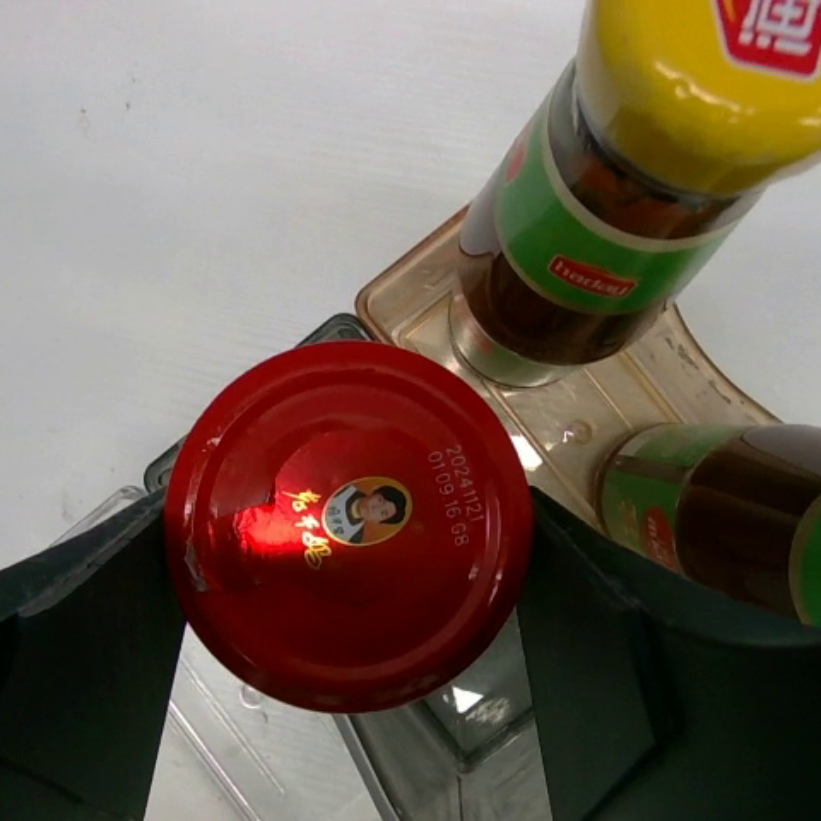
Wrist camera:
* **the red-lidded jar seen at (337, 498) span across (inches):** 2.5
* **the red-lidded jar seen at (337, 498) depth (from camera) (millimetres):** 116
